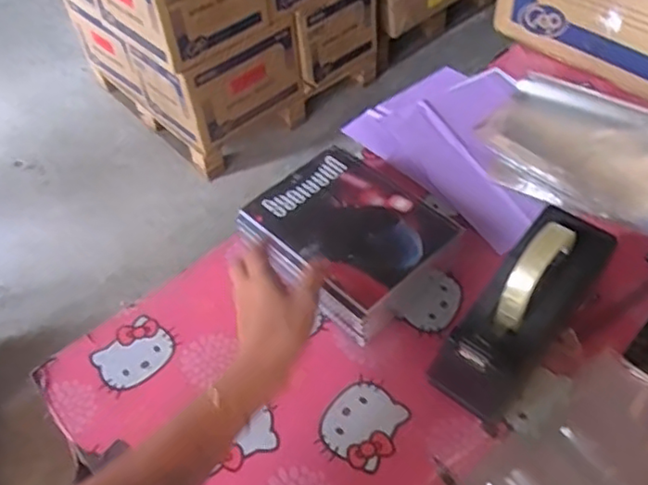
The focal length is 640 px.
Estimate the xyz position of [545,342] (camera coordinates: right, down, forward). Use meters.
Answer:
(0.205, 0.093, 0.587)

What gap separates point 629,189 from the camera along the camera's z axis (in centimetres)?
77.4

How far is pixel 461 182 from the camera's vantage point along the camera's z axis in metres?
0.79

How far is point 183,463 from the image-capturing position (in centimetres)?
45.4

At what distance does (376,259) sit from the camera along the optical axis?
658 mm

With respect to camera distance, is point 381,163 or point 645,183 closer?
point 645,183

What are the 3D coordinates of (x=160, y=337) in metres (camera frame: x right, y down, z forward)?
(-0.178, 0.104, 0.693)

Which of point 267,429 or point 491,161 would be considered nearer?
point 267,429

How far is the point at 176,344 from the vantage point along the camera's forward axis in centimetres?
68.4

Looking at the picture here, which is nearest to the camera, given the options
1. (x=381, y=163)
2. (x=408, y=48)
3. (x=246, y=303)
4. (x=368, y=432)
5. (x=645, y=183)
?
(x=246, y=303)

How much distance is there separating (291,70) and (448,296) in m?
1.67

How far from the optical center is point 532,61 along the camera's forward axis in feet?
3.29

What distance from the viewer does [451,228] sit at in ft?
2.24

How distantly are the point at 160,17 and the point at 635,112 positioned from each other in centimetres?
136.8

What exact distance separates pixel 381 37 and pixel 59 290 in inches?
60.24

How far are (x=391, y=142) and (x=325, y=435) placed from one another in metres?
0.43

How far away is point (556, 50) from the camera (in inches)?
38.93

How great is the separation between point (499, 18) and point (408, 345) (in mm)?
605

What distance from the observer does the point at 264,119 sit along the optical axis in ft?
7.50

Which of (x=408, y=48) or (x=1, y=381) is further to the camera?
(x=408, y=48)

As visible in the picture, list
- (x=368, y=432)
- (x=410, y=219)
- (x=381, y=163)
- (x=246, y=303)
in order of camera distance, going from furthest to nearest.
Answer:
1. (x=381, y=163)
2. (x=410, y=219)
3. (x=368, y=432)
4. (x=246, y=303)

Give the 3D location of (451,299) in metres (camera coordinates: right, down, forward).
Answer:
(0.140, 0.063, 0.702)

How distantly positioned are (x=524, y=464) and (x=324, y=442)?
0.18m
